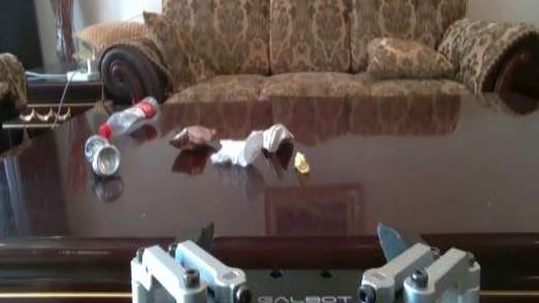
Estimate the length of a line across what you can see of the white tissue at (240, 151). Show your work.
Actual size ≈ 20.5 cm
Opposite edges: (211, 160), (293, 136)
Size in pixels = √((293 - 211)² + (160 - 136)²) = 85 px
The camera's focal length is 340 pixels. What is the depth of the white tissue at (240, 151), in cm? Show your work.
Depth = focal length · actual size / size in pixels = 340 · 20.5 / 85 = 82.0 cm
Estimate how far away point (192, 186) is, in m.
0.70
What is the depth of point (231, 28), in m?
2.26
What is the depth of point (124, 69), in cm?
176.3
